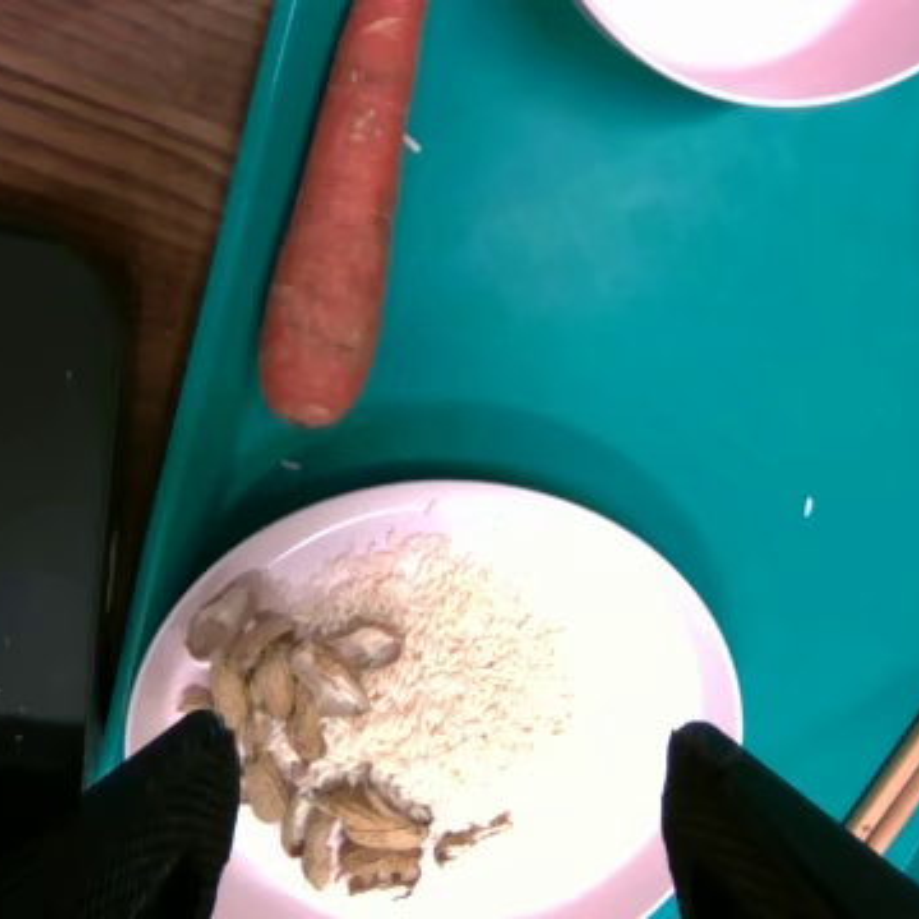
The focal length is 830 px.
- I want to touch the teal tray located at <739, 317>. How should I move, in my own frame?
(A) left: 8.1 cm, up: 0.5 cm and forward: 15.9 cm
(B) right: 8.1 cm, up: 0.5 cm and forward: 15.9 cm
- B
- how should u move the fingers to reach the carrot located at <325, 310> (side, height, depth)
(A) left: 3.0 cm, up: 1.7 cm and forward: 12.4 cm
(B) right: 3.0 cm, up: 1.7 cm and forward: 12.4 cm
- A
- Should the hand be moved left or right to match up with the plate located at <580, 864>?
(A) left
(B) right
- B
- Question for the scene: gripper goes 9.5 cm ahead in its facing direction — is the plate located at <580, 864> still beyond it?
(A) No
(B) Yes
- B
